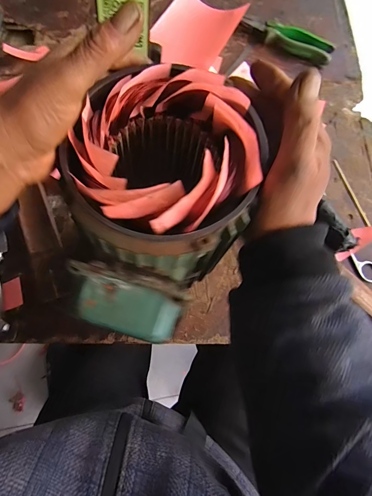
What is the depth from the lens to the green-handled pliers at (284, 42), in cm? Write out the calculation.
Opposite edges: (242, 19), (331, 57)
Real span across the view ≈ 18.0 cm
Span in the image = sqrt((331 - 242)^2 + (57 - 19)^2) = 97 px
Focal length ≈ 320 px
Distance from the camera = focal length * real span / span in the image = 320 * 18.0 / 97 = 59.4 cm
